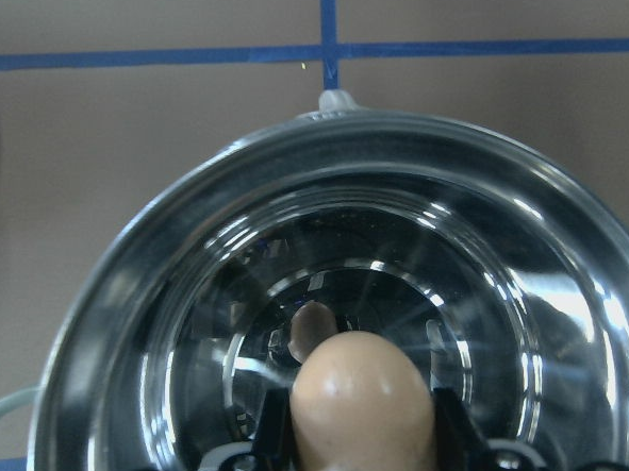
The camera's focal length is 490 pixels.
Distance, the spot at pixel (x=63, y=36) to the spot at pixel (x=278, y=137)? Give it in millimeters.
Approx. 203 mm
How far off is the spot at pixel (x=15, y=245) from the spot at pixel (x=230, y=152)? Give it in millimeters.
Approx. 189 mm
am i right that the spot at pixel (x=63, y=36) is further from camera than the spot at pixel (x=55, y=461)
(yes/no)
Yes
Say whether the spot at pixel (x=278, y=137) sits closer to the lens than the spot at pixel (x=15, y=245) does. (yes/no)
Yes
